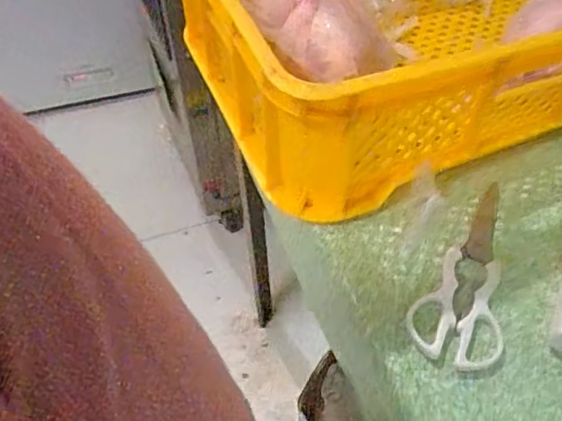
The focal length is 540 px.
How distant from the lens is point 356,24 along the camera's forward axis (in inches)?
19.26

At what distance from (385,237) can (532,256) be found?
0.454ft

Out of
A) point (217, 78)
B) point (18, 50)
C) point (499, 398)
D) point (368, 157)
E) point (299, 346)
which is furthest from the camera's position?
point (18, 50)

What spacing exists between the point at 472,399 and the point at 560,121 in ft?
1.053

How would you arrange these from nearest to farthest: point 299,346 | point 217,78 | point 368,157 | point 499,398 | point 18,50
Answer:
1. point 499,398
2. point 368,157
3. point 217,78
4. point 299,346
5. point 18,50

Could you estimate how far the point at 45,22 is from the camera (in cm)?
131.2

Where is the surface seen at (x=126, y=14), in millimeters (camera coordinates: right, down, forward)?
(-332, -430, 1229)

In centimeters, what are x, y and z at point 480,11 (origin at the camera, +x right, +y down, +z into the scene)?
(26.7, -26.7, 68.0)

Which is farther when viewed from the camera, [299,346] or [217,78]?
[299,346]

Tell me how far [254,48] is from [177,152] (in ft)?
3.348

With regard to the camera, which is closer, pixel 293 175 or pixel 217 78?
pixel 293 175

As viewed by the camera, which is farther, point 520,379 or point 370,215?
point 370,215

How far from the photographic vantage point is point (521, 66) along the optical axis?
1.411ft

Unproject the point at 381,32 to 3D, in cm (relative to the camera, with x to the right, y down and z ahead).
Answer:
(11.5, -20.5, 59.9)

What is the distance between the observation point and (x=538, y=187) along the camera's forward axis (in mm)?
513

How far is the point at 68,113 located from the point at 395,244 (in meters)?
1.167

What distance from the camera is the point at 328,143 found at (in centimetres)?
44.4

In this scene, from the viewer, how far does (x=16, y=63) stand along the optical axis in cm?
138.3

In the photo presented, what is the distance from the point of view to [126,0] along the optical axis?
3.941ft

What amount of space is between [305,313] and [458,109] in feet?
2.747

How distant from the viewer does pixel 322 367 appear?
3.484 feet

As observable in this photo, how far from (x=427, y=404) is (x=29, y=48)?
1.297 meters

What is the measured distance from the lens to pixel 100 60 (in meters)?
1.336
